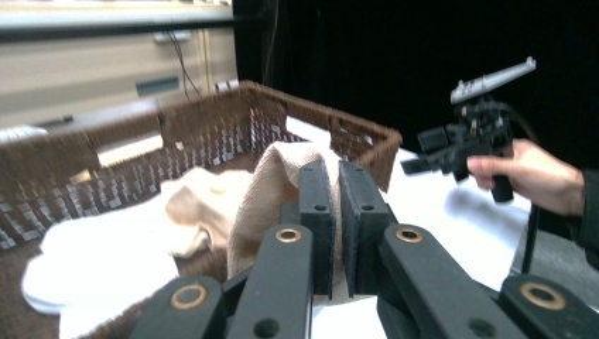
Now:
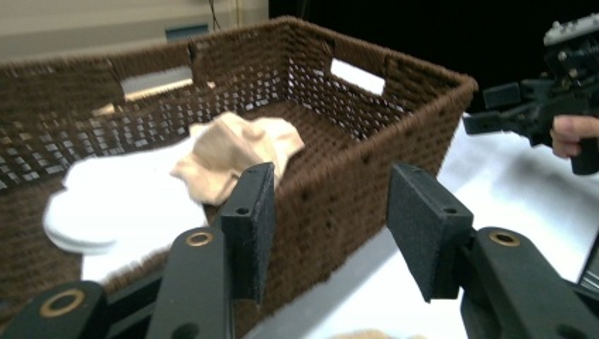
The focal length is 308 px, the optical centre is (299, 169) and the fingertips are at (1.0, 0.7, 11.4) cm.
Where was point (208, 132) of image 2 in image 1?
[177, 192]
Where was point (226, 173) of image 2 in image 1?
[195, 226]
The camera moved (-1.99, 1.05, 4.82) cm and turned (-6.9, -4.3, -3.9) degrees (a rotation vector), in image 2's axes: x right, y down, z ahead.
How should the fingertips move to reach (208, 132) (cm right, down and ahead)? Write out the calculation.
Same point in image 1: (177, 192)
Lens distortion: small, but the point shifts too little to triangulate reliably
Estimated depth ~ 28.6 cm
Right of the camera = (x - centre x) * depth / focal length = (208 - 299) * 28.6 / 308 = -8.4 cm
Down from the camera = (y - centre y) * depth / focal length = (132 - 169) * 28.6 / 308 = -3.4 cm
Offset = (right, down, depth) - fingertips = (-8.4, -3.4, 28.6) - (1.0, 0.7, 11.4) = (-9.4, -4.1, 17.2) cm
Would the fingertips close on that exact spot? no
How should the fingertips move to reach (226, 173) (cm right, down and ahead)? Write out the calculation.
Same point in image 1: (195, 226)
Lens distortion: small
Corrected for the turn = (195, 226) rotated by (6.9, 4.3, 3.9) degrees = (219, 181)
Shift in y = 181 - 173 = 8 px, too small to triangulate
Estimated depth ~ 29.5 cm
Right of the camera = (x - centre x) * depth / focal length = (226 - 299) * 29.5 / 308 = -7.0 cm
Down from the camera = (y - centre y) * depth / focal length = (173 - 169) * 29.5 / 308 = 0.4 cm
Offset = (right, down, depth) - fingertips = (-7.0, 0.4, 29.5) - (1.0, 0.7, 11.4) = (-8.0, -0.3, 18.1) cm
Would the fingertips close on that exact spot? no
